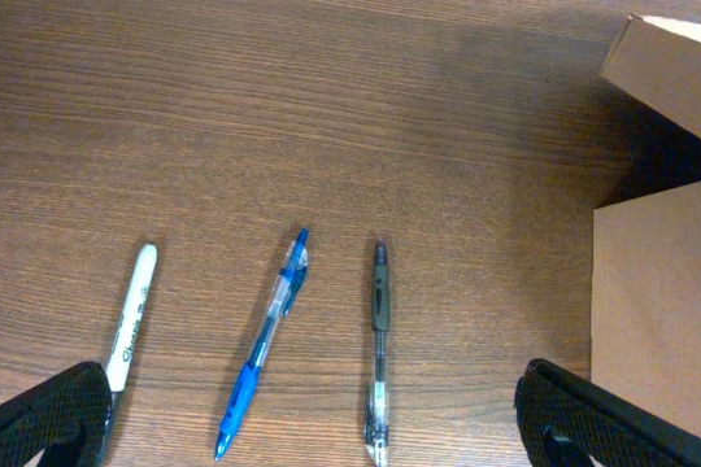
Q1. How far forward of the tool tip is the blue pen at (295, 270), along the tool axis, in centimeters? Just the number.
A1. 15.4

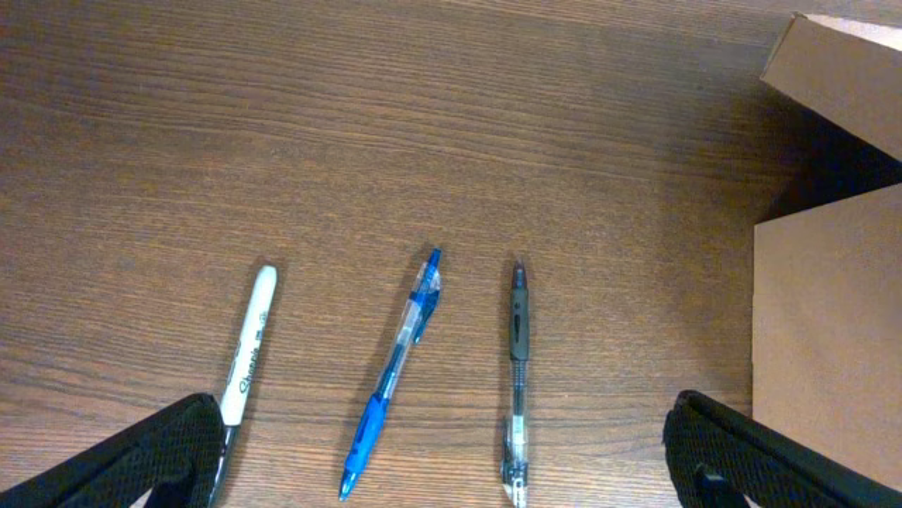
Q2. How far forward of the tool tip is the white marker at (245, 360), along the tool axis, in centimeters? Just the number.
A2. 12.4

